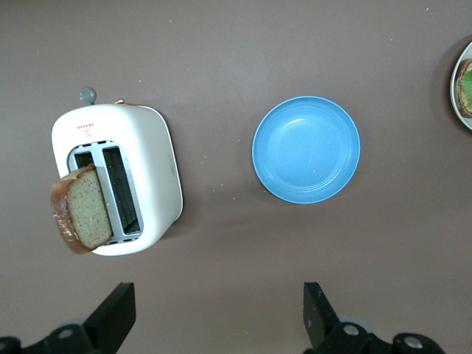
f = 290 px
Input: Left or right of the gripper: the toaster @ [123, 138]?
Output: left
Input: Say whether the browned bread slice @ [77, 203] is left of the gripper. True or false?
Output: true
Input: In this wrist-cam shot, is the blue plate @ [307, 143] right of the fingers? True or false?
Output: true
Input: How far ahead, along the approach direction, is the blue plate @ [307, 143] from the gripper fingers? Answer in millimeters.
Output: 386 mm
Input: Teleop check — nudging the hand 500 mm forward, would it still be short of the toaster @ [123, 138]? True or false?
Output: false
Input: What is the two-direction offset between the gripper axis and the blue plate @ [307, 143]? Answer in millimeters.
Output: 140 mm right; 98 mm up
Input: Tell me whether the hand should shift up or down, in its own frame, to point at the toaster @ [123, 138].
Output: up
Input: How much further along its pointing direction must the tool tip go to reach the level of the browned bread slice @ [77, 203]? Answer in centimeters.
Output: 20 cm
